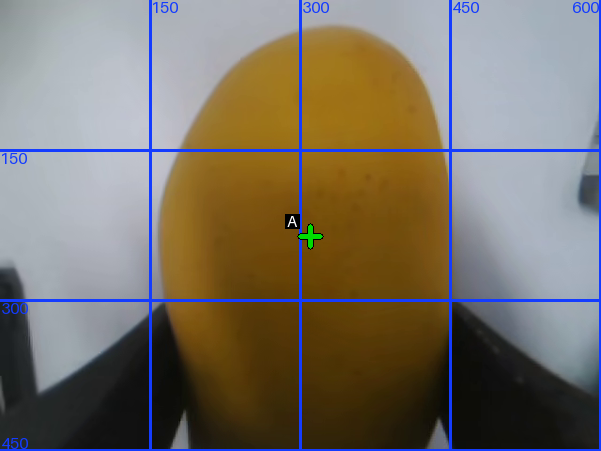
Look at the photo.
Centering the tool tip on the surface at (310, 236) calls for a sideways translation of 1 millimetre to the left.
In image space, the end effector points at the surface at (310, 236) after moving up.
